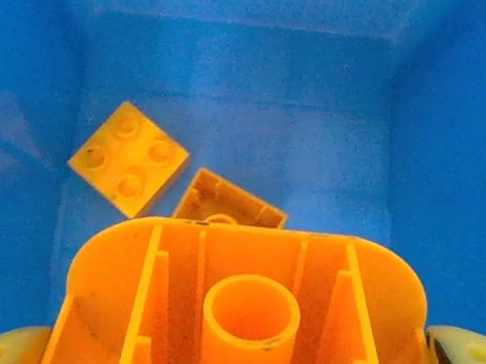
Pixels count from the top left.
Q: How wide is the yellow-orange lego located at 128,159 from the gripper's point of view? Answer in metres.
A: 0.032 metres, roughly.
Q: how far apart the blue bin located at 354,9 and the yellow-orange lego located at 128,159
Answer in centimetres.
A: That's roughly 10.0 centimetres.
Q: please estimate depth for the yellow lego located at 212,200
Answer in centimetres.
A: I'd say 17.9 centimetres.
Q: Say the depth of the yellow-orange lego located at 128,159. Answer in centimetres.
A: Close to 19.8 centimetres.
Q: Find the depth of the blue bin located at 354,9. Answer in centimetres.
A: Around 20.4 centimetres.
